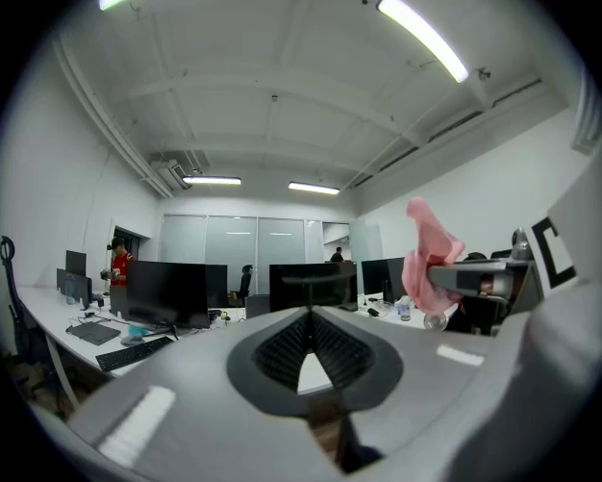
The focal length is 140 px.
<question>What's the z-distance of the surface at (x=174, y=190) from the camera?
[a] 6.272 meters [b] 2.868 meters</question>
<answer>[b] 2.868 meters</answer>
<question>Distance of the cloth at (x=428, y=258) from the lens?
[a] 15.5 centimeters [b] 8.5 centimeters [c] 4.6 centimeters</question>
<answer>[a] 15.5 centimeters</answer>
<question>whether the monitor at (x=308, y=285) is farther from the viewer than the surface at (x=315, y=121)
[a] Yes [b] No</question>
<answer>[b] No</answer>
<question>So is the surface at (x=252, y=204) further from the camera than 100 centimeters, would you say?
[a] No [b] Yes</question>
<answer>[b] Yes</answer>
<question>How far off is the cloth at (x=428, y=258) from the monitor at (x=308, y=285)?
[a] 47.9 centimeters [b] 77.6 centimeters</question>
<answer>[b] 77.6 centimeters</answer>
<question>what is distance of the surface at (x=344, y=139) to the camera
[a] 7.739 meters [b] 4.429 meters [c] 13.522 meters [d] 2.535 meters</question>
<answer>[d] 2.535 meters</answer>
